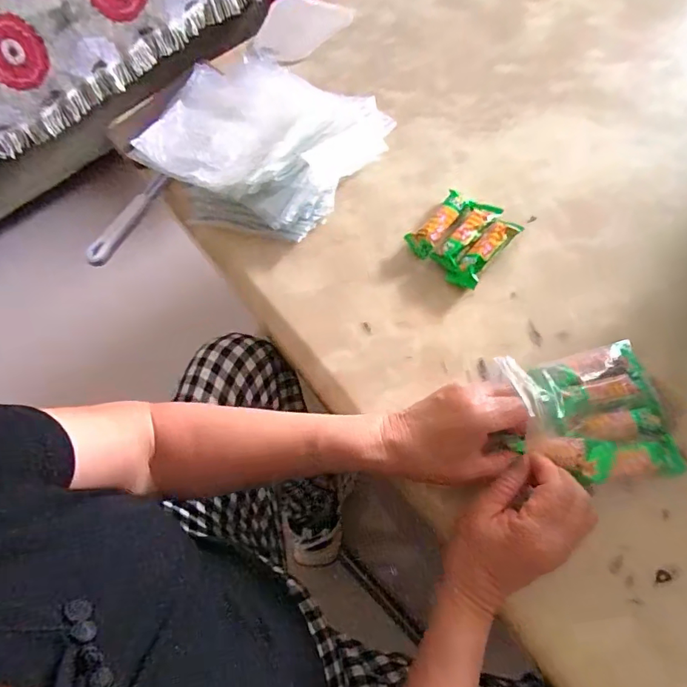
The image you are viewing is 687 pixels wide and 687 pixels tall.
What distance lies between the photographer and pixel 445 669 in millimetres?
291

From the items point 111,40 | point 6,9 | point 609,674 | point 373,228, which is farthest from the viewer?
point 111,40

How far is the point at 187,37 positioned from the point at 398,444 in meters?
1.130

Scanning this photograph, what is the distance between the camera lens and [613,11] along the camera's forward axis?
24.94 inches

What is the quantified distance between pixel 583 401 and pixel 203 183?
0.427 meters

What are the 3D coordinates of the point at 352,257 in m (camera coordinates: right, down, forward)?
(0.013, -0.086, 0.502)

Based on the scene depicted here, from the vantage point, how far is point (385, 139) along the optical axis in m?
0.550

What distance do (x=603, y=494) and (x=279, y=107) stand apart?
496 millimetres

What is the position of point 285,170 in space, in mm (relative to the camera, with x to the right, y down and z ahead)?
(-53, -166, 489)

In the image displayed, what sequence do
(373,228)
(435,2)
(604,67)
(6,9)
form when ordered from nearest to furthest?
(373,228) < (604,67) < (435,2) < (6,9)

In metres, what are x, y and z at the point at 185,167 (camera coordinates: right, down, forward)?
(-0.163, -0.181, 0.529)

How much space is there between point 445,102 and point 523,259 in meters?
0.254

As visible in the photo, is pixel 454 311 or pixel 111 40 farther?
pixel 111 40

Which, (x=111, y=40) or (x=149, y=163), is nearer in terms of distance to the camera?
(x=149, y=163)

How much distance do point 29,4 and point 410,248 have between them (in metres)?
0.891

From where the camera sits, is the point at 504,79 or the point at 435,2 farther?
the point at 435,2

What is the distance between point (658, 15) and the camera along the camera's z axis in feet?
2.040

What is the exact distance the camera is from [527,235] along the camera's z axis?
0.483 meters

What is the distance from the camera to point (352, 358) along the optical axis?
17.95 inches

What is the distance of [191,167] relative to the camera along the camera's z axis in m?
0.529

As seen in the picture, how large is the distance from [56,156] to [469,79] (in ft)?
2.985

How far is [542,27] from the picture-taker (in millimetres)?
628

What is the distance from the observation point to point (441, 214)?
0.487 metres
